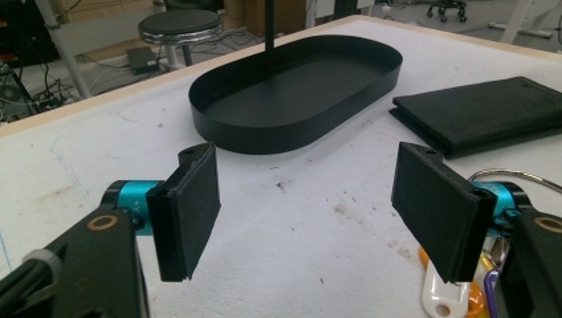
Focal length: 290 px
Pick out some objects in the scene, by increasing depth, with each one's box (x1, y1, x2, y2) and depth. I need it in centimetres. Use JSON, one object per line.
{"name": "purple carabiner", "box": [484, 269, 500, 318], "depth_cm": 15.7}
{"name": "white plastic key tag", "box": [422, 260, 469, 318], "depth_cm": 15.9}
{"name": "metal key ring", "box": [468, 168, 562, 193], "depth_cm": 22.9}
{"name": "black leather wallet", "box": [390, 77, 562, 158], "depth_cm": 27.3}
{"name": "black oval tray", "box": [190, 36, 403, 154], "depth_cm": 35.0}
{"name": "black round stool", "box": [138, 9, 223, 69], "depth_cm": 99.7}

